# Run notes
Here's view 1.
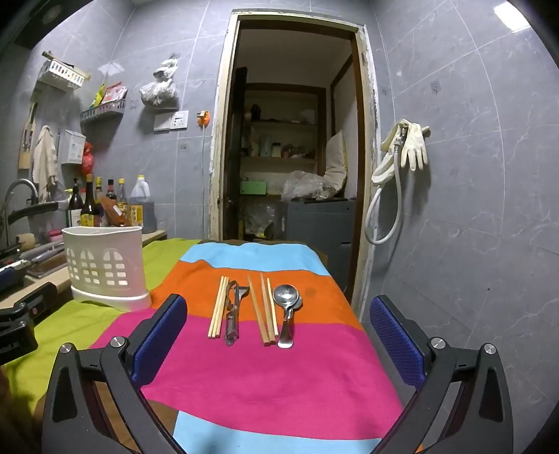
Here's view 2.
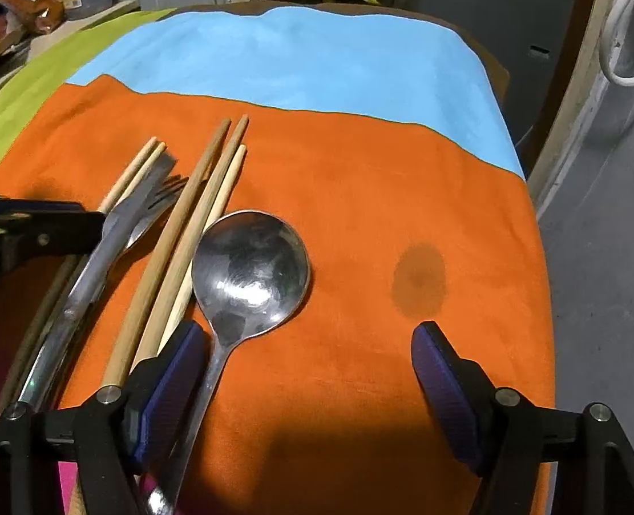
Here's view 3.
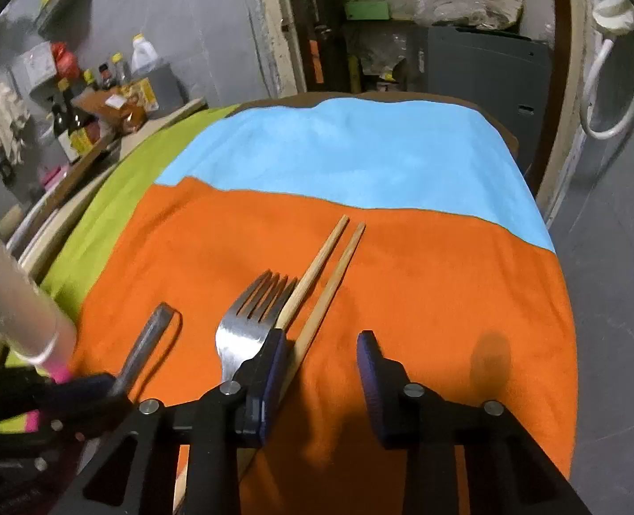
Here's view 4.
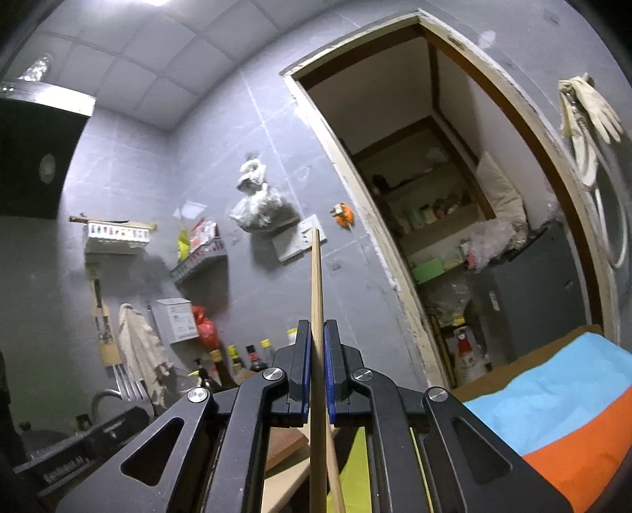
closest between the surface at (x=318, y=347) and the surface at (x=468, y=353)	The surface at (x=318, y=347).
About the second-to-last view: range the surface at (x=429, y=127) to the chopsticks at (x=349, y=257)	17 centimeters.
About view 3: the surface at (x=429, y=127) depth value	22 centimeters.
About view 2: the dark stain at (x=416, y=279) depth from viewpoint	13 centimeters.
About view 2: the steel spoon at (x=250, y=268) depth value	12 centimeters.
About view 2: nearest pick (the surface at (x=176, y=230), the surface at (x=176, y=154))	The surface at (x=176, y=230).
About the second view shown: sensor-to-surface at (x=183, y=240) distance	13 centimeters.
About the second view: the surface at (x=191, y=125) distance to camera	19 centimeters.
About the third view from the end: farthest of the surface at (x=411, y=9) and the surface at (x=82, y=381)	The surface at (x=411, y=9).
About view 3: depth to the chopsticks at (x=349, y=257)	15 centimeters.
